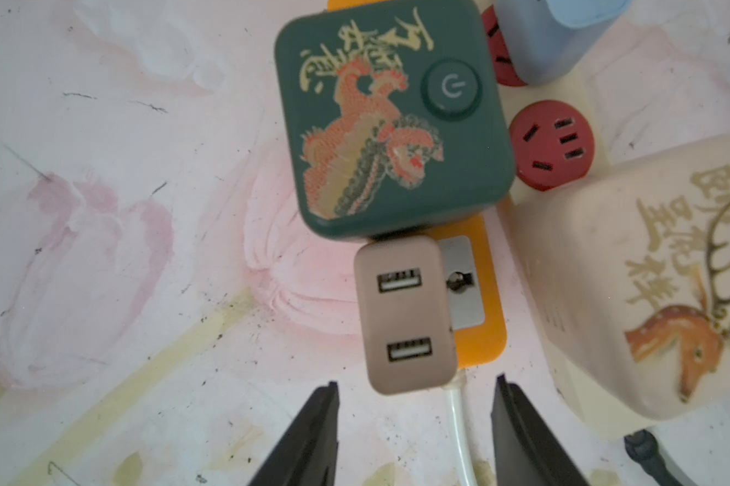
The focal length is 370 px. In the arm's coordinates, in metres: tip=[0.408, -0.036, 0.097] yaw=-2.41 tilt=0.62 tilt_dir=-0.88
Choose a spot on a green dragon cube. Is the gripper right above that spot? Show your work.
Green dragon cube: pixel (392, 112)
Spot straight below the gripper: (413, 339)
Error right in the picture: about -0.005 m
Error up in the picture: about 0.068 m
Picture right, in the arm's axes = (cos(yaw), sin(yaw)) = (cos(-2.41), sin(-2.41)) = (-0.744, -0.668)
Picture up, in the arm's axes = (-sin(yaw), cos(yaw)) = (0.668, -0.744)
Move = error right * picture right + error up * picture up = -0.005 * (-0.744, -0.668) + 0.068 * (0.668, -0.744) = (0.049, -0.047) m
New position = tip + move = (0.408, -0.036) + (0.049, -0.047) = (0.457, -0.083) m
Distance to move = sqrt(0.049^2 + (-0.047)^2) = 0.068 m
Lined up (within 0.02 m)? 0.068 >= 0.02, so no
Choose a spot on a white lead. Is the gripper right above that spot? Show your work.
White lead: pixel (460, 448)
Spot straight below the gripper: (413, 339)
Error right in the picture: about 0.022 m
Error up in the picture: about -0.046 m
Picture right, in the arm's axes = (cos(yaw), sin(yaw)) = (cos(-2.41), sin(-2.41)) = (-0.744, -0.668)
Picture up, in the arm's axes = (-sin(yaw), cos(yaw)) = (0.668, -0.744)
Move = error right * picture right + error up * picture up = 0.022 * (-0.744, -0.668) + (-0.046) * (0.668, -0.744) = (-0.047, 0.020) m
New position = tip + move = (0.408, -0.036) + (-0.047, 0.020) = (0.361, -0.016) m
Distance to move = sqrt((-0.047)^2 + 0.020^2) = 0.051 m
Lined up (within 0.02 m)? 0.051 >= 0.02, so no
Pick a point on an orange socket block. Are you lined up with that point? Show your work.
Orange socket block: pixel (487, 329)
Spot straight below the gripper: (413, 339)
Error right in the picture: about 0.029 m
Error up in the picture: about 0.010 m
Picture right, in the arm's axes = (cos(yaw), sin(yaw)) = (cos(-2.41), sin(-2.41)) = (-0.744, -0.668)
Picture up, in the arm's axes = (-sin(yaw), cos(yaw)) = (0.668, -0.744)
Move = error right * picture right + error up * picture up = 0.029 * (-0.744, -0.668) + 0.010 * (0.668, -0.744) = (-0.015, -0.027) m
New position = tip + move = (0.408, -0.036) + (-0.015, -0.027) = (0.393, -0.063) m
Distance to move = sqrt((-0.015)^2 + (-0.027)^2) = 0.031 m
Lined up (within 0.02 m)? 0.031 >= 0.02, so no
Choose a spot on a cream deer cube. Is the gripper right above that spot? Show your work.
Cream deer cube: pixel (683, 278)
Spot straight below the gripper: (413, 339)
Error right in the picture: about 0.065 m
Error up in the picture: about 0.030 m
Picture right, in the arm's axes = (cos(yaw), sin(yaw)) = (cos(-2.41), sin(-2.41)) = (-0.744, -0.668)
Picture up, in the arm's axes = (-sin(yaw), cos(yaw)) = (0.668, -0.744)
Move = error right * picture right + error up * picture up = 0.065 * (-0.744, -0.668) + 0.030 * (0.668, -0.744) = (-0.028, -0.066) m
New position = tip + move = (0.408, -0.036) + (-0.028, -0.066) = (0.380, -0.102) m
Distance to move = sqrt((-0.028)^2 + (-0.066)^2) = 0.072 m
Lined up (within 0.02 m)? 0.072 >= 0.02, so no
